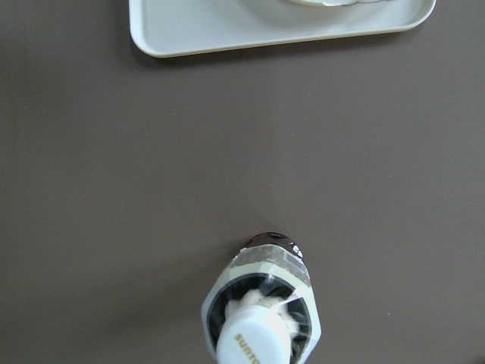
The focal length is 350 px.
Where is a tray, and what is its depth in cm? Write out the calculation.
Pixel: (167, 28)
Endpoints: (130, 28), (410, 28)
Size in pixels = 410 − 130 = 280 px
Real size ≈ 28.2 cm
Depth = focal length × real size ÷ size in pixels = 350 × 28.2 ÷ 280 = 35.2 cm
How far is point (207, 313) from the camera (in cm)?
18.4
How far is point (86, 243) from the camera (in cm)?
37.0
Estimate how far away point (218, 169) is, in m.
0.360
